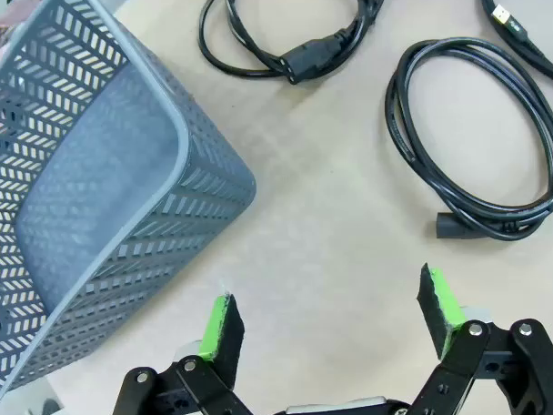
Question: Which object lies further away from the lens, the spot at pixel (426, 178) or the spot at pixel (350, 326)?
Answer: The spot at pixel (350, 326) is more distant.

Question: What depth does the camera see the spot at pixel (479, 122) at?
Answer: Its depth is about 0.214 m.

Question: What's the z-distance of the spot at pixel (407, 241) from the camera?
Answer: The camera is 0.223 m from the spot at pixel (407, 241).

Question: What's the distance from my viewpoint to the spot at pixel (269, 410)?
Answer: Depth: 0.239 m.

